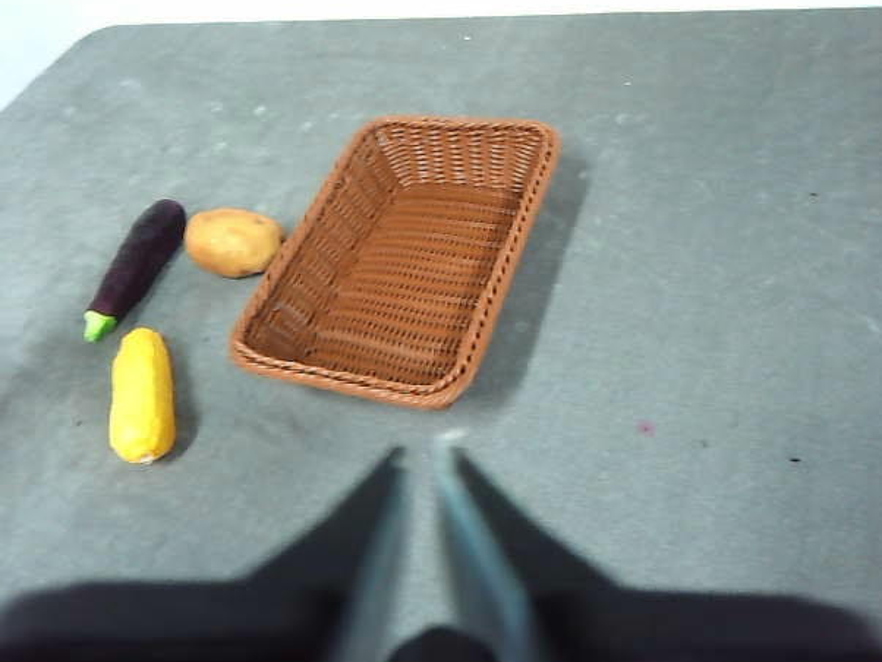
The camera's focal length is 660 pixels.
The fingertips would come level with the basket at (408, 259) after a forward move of 43 centimetres.
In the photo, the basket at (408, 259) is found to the left of the gripper.
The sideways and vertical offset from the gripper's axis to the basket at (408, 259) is 2 centimetres left and 8 centimetres down.
